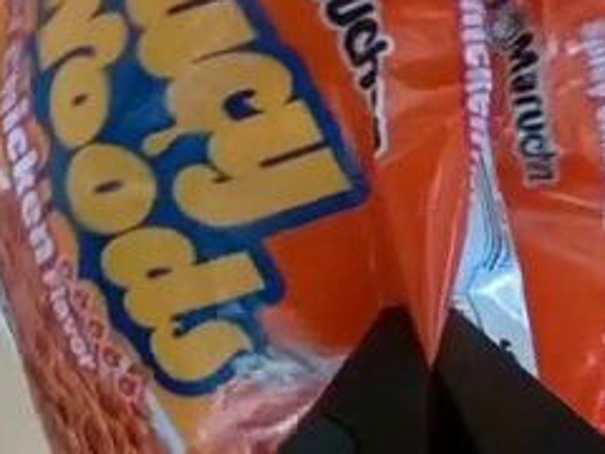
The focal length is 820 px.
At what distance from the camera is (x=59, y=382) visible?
0.422 ft

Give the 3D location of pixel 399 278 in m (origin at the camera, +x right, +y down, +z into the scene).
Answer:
(0.012, 0.006, 0.101)

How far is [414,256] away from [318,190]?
0.60 inches

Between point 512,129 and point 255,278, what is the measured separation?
0.069 metres

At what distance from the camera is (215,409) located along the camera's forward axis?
0.112 metres

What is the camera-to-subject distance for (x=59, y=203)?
4.70 inches

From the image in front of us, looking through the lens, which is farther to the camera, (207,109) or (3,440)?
(3,440)

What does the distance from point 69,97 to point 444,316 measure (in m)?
0.062

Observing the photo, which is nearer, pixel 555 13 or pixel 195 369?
pixel 195 369

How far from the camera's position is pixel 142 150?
11.2cm

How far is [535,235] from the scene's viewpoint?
0.157 m

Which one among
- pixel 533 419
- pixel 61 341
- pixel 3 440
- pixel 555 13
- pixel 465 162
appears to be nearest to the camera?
pixel 533 419

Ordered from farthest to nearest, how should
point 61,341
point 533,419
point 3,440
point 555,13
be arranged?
point 3,440 → point 555,13 → point 61,341 → point 533,419

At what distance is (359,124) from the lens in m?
0.102

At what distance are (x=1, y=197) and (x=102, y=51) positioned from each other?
0.030 metres

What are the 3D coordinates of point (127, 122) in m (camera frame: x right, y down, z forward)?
(-0.024, -0.015, 0.113)

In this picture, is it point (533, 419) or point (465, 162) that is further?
point (465, 162)

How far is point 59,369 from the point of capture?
127 mm

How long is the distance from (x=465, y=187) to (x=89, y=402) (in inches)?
2.56

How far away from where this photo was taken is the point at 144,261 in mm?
113

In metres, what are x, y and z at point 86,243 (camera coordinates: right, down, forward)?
(-0.031, 0.002, 0.117)

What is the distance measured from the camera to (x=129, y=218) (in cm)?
11.4
